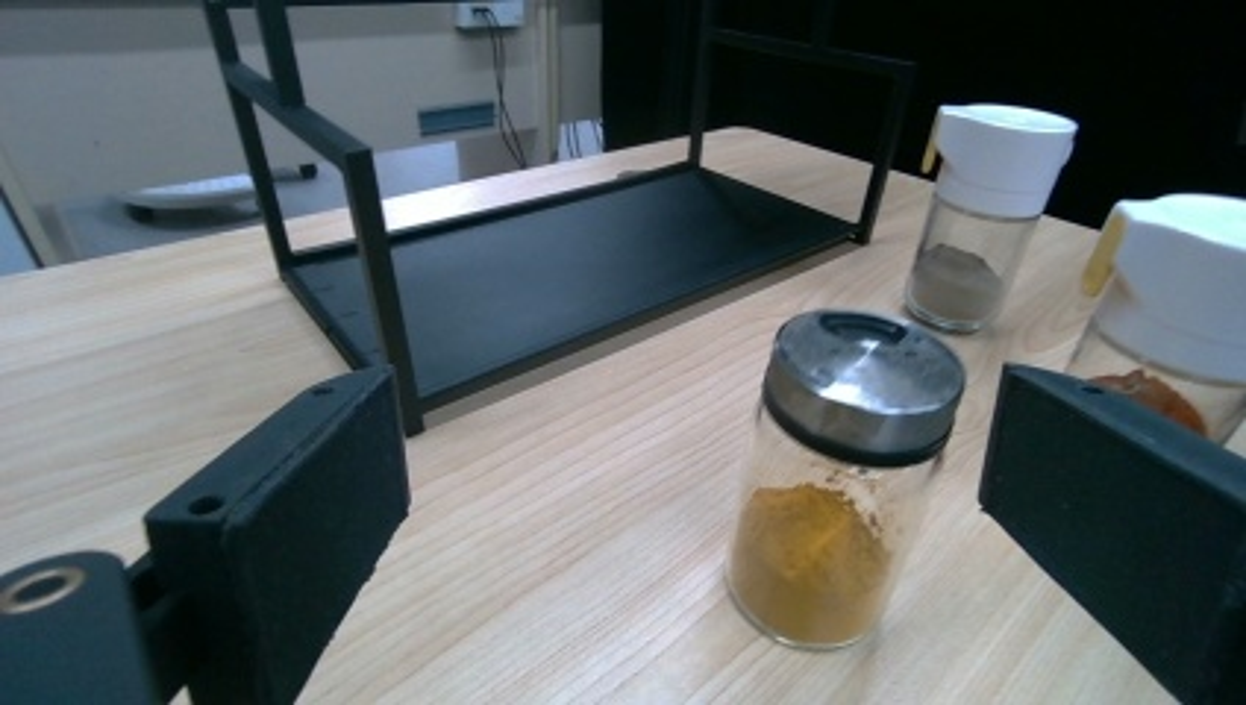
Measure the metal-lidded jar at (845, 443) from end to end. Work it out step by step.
Physical size: about 12.5 cm
Endpoints: (784, 641), (884, 318)
Size in the image = sqrt((884 - 784)^2 + (641 - 318)^2) = 338 px
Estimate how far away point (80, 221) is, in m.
1.382
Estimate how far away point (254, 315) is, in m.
0.430
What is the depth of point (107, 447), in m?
0.313
